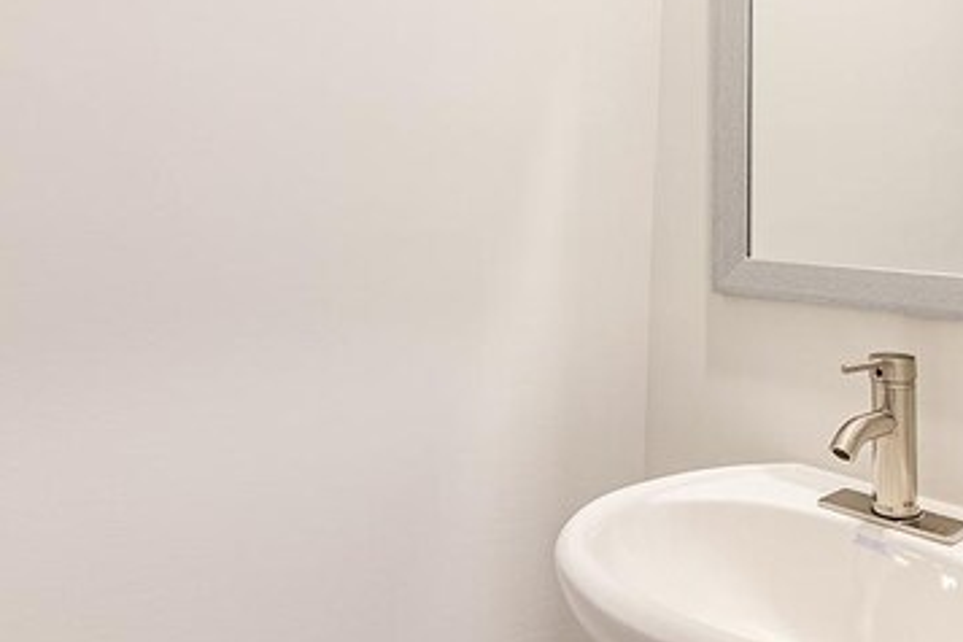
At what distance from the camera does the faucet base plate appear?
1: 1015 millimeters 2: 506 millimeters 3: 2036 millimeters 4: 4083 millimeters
1
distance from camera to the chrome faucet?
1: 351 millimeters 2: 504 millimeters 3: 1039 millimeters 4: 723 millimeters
3
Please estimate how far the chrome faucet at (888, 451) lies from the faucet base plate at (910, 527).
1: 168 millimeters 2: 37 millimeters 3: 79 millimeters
3
